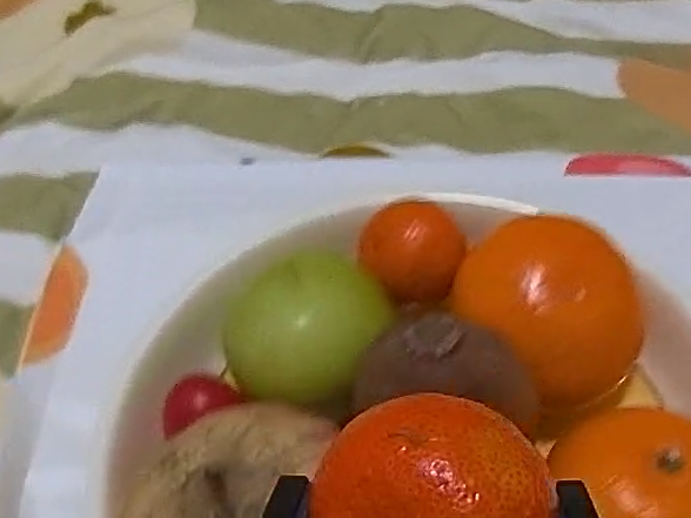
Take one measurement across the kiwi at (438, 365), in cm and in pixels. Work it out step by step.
Physical span ≈ 4.3 cm
Opposite edges: (362, 359), (528, 374)
Span in the image = √((528 - 362)² + (374 - 359)²) = 167 px
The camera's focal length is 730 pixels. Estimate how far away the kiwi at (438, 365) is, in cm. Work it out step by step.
Depth = focal length × physical span / span in the image = 730 × 4.3 / 167 = 18.8 cm
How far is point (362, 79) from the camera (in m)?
0.648
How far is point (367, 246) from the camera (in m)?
0.236
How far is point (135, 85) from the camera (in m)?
0.626
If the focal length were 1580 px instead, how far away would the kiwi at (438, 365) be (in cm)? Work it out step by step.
Depth = focal length × physical span / span in the image = 1580 × 4.3 / 167 = 40.7 cm
